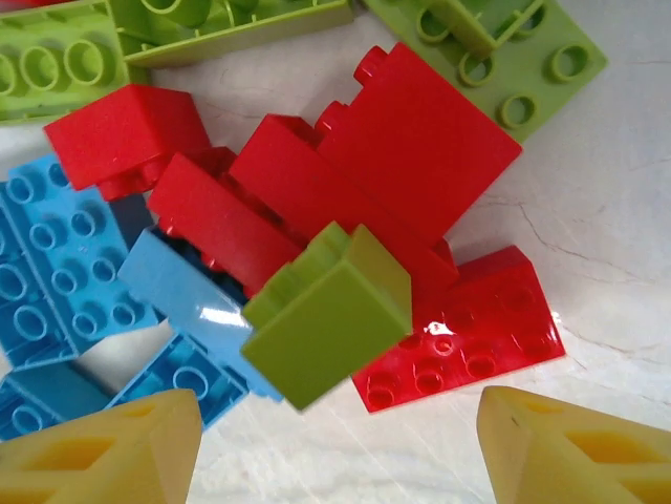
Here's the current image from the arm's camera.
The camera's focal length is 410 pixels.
Input: Reply with right or left: which side of the stray red lego at 115,144 is the lime green brick at 337,307 on in the image?
Output: right
Input: right or left: the light blue brick at 159,277 position relative to gripper in the photo?
Output: left
Input: what vertical direction in the picture gets the gripper closer to the light blue brick at 159,277, down or up?
Output: up
Input: The light blue brick at 159,277 doesn't move, so does the lime green brick at 337,307 have to travel farther from the camera or closer to the camera to get to it?
Output: farther
Input: In this photo, which way must the stray red lego at 115,144 travel vertically to reach the lime green brick at 337,307: up or down?
Output: down
